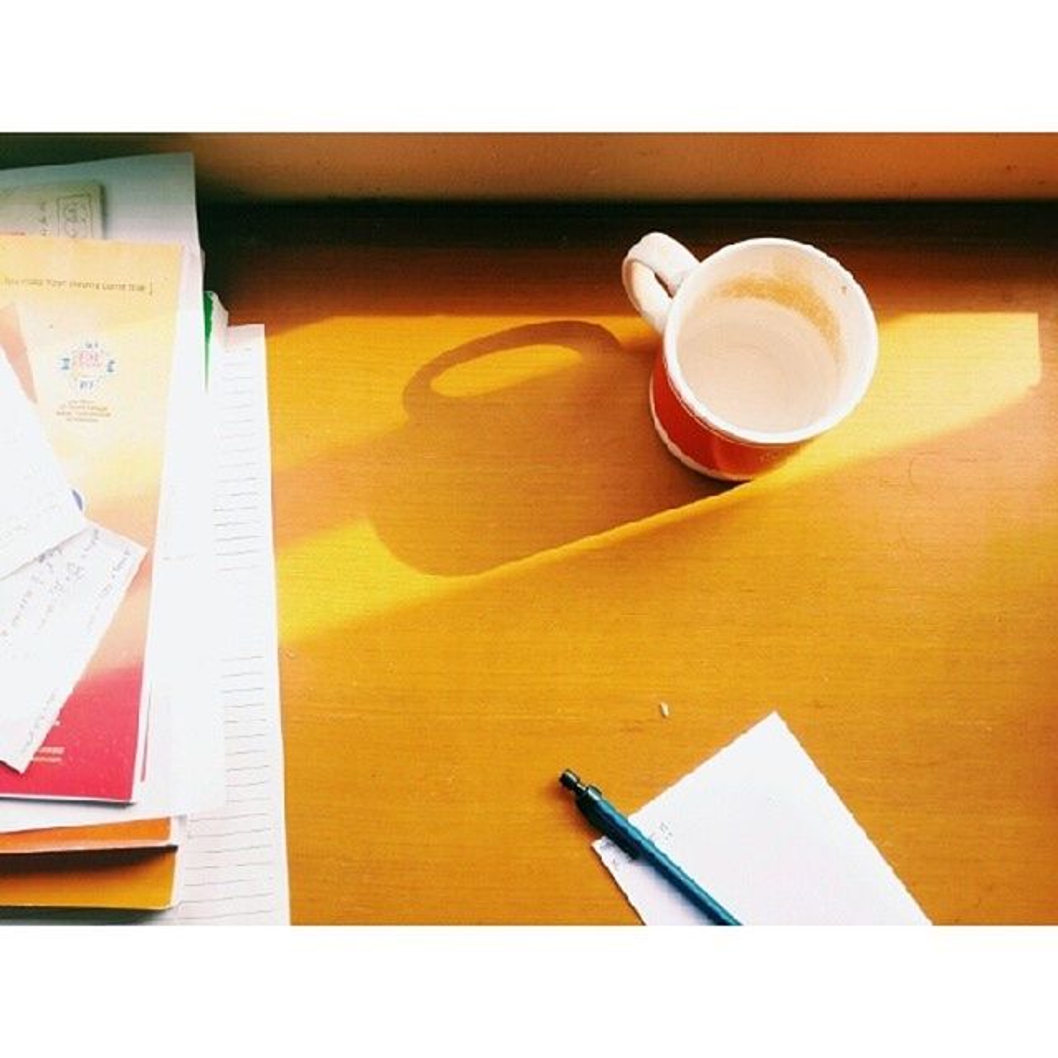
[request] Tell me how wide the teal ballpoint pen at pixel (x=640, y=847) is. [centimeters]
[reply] It measures about 1.0 cm.
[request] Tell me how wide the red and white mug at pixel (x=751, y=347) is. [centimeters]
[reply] It measures about 9.9 cm.
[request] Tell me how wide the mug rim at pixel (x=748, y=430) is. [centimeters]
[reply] It measures about 8.2 cm.
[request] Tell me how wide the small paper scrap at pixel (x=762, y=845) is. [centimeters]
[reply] It measures about 8.1 cm.
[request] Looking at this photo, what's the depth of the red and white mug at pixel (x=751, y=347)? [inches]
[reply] Estimated at 31.0 in.
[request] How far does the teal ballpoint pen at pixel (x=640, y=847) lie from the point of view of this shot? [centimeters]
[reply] Roughly 76.2 cm from the viewpoint.
